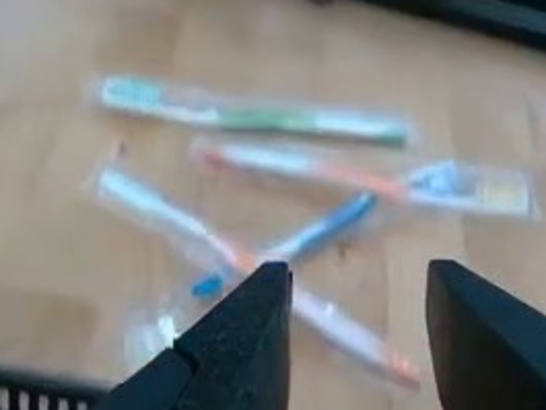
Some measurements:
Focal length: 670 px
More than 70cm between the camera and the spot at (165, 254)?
Nope
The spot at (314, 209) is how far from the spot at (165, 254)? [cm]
Approx. 8.7cm
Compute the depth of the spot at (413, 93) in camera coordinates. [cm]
Approx. 44.6cm
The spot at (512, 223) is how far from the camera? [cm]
Approx. 39.8cm
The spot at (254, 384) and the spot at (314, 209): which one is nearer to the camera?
The spot at (254, 384)
